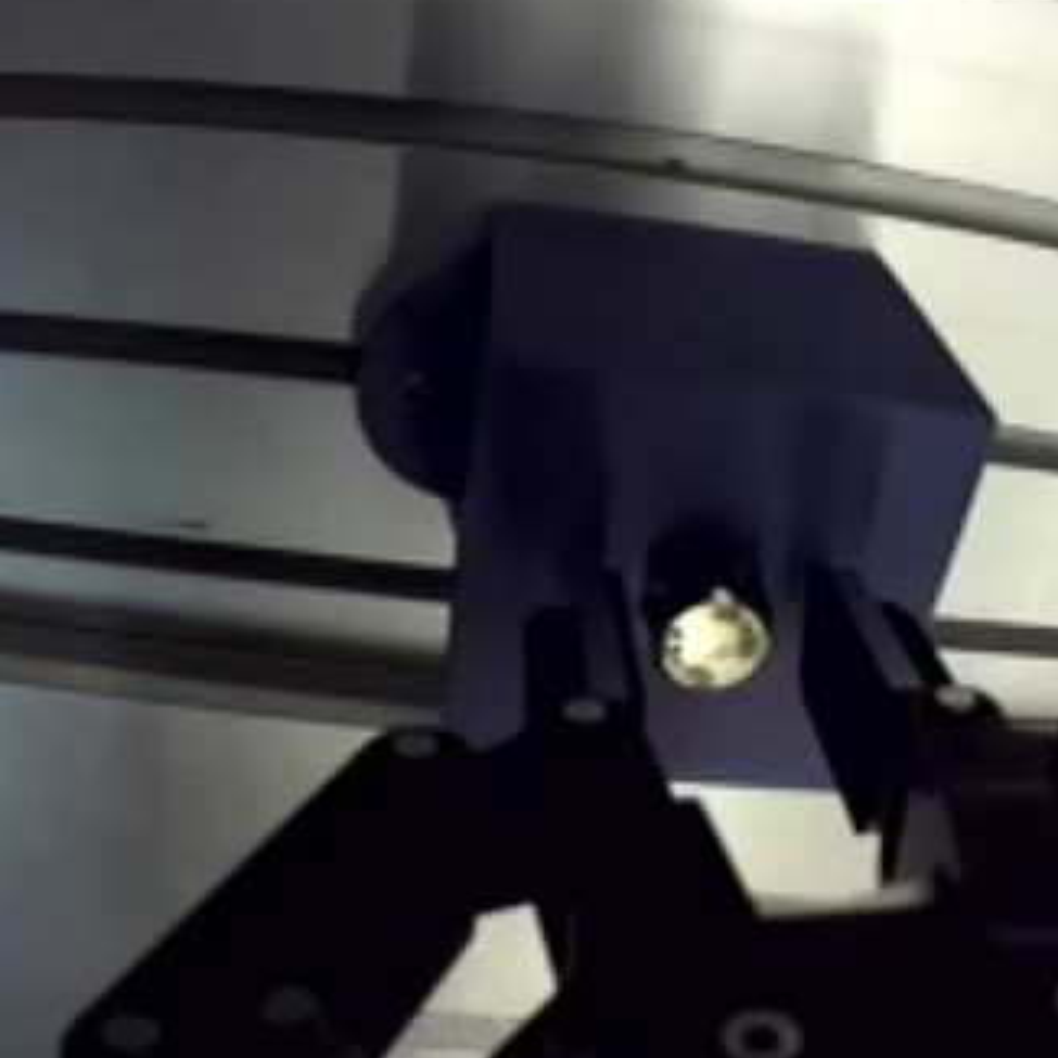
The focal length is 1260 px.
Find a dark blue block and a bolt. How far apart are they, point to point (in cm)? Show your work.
Dark blue block: pixel (721, 411), depth ~ 16.9 cm
Bolt: pixel (714, 639), depth ~ 17.4 cm
Difference in the image plane ~ 3.2 cm
Depth difference = 17.4 - 16.9 = 0.5 cm
Distance = sqrt(difference in the image plane**2 + depth difference**2) = sqrt(3.2**2 + 0.5**2) = 3.2 cm
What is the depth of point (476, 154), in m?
0.222
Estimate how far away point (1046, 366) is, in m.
0.241
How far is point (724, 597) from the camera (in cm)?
17.2
